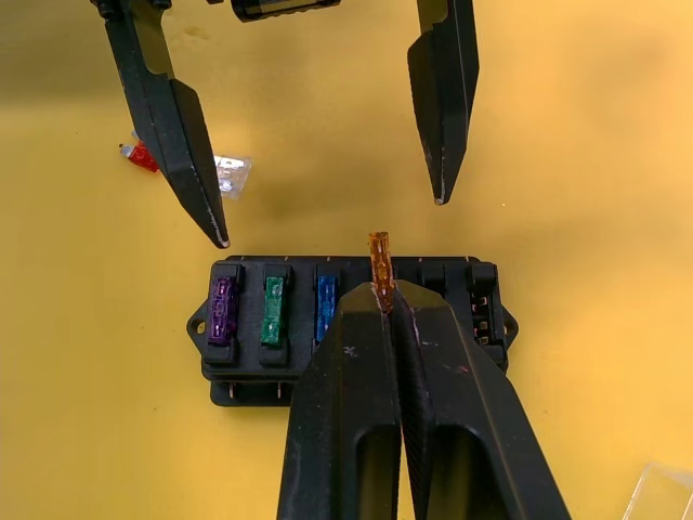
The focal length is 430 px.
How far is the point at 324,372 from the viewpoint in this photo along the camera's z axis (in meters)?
0.067

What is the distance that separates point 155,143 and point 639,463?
180 mm

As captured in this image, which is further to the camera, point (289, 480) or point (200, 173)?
point (200, 173)

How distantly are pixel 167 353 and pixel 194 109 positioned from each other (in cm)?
8.2

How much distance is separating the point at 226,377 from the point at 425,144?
3.86 inches

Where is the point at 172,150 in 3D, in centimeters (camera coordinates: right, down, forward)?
(-5.1, -3.1, 12.1)

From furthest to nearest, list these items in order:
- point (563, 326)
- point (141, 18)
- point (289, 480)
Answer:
1. point (563, 326)
2. point (141, 18)
3. point (289, 480)

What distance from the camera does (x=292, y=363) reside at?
0.434 feet

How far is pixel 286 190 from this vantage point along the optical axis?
0.170 meters

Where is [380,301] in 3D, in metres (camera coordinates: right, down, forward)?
(0.006, 0.008, 0.084)

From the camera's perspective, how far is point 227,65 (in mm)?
189

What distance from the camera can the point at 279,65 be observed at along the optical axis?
0.190 m

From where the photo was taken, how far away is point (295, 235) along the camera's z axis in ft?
0.536

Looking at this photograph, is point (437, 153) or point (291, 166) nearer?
point (437, 153)

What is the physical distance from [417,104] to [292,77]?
7.5 centimetres

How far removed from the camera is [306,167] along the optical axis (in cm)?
17.4

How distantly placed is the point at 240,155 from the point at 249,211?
0.026 metres

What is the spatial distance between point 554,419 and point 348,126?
13.6 cm

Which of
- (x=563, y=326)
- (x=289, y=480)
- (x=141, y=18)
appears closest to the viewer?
(x=289, y=480)

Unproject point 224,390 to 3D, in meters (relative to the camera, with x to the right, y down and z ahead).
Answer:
(-0.041, 0.043, 0.137)

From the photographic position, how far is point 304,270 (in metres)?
0.144

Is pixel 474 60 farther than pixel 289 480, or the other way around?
pixel 474 60

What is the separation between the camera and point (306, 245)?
16.2cm
